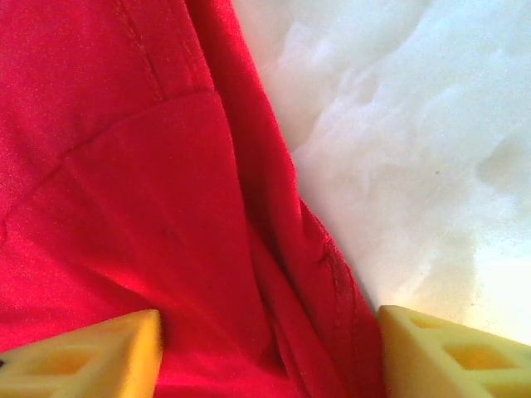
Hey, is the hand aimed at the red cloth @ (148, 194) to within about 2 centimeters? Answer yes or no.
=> No
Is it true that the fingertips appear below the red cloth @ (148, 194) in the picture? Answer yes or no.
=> Yes
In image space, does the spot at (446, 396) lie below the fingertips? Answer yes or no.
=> Yes
